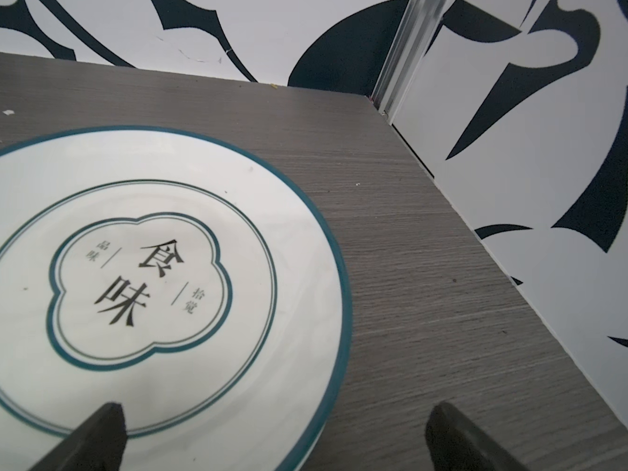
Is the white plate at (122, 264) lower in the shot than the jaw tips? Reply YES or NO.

NO

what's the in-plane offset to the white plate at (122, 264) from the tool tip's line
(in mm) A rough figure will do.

83 mm left / 4 mm up

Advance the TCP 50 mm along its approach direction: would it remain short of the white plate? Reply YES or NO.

YES

